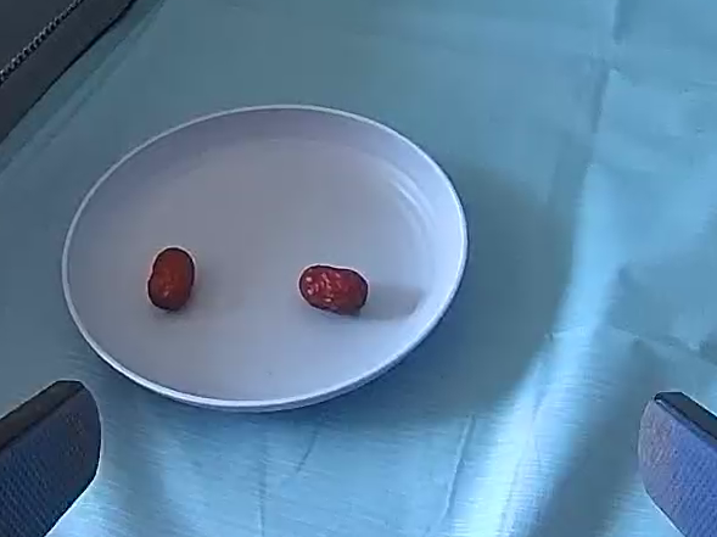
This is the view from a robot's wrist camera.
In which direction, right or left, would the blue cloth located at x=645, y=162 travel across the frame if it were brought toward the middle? left
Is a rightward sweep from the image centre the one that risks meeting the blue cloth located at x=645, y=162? yes
